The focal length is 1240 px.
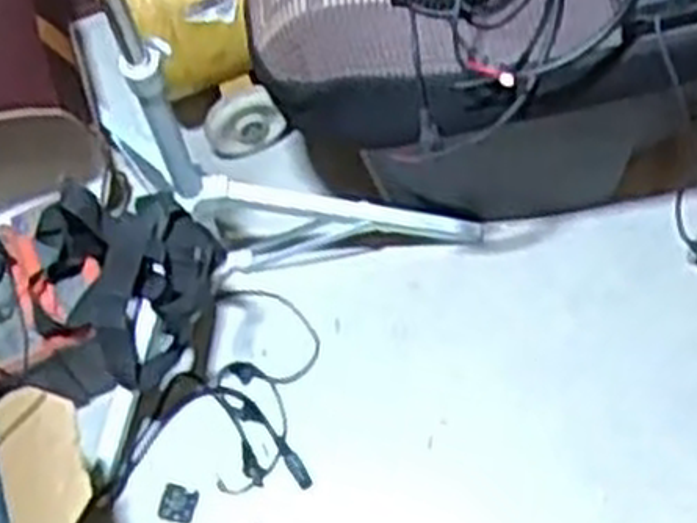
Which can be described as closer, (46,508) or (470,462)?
(46,508)

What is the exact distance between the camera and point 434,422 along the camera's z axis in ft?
4.654

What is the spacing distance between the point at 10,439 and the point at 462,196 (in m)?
0.595

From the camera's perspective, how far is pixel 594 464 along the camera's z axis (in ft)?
4.512

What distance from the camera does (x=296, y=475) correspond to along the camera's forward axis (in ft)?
4.609

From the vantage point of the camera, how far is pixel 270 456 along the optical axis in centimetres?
141.0

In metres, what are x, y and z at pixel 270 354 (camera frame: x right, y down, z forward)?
(-0.091, 0.108, 1.456)

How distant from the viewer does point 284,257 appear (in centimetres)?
150.9

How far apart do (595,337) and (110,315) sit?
554mm

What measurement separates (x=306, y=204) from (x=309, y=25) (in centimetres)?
24.2

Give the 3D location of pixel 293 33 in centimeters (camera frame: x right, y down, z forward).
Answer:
(-5.5, -23.0, 124.7)

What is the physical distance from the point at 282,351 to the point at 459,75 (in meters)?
0.425

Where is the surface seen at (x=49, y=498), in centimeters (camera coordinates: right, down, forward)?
(-28.1, 22.3, 118.9)

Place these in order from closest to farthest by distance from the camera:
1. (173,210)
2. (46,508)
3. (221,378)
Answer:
(46,508)
(173,210)
(221,378)

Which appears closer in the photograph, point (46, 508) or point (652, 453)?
point (46, 508)

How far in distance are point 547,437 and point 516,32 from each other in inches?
18.23

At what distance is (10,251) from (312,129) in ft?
1.173

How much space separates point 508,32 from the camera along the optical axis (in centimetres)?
121.8

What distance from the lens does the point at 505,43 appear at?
1.212m

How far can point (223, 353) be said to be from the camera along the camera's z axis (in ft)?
4.816

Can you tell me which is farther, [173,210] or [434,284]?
[434,284]

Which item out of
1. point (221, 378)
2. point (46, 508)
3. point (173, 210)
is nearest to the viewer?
point (46, 508)

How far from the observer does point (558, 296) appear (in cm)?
147.3
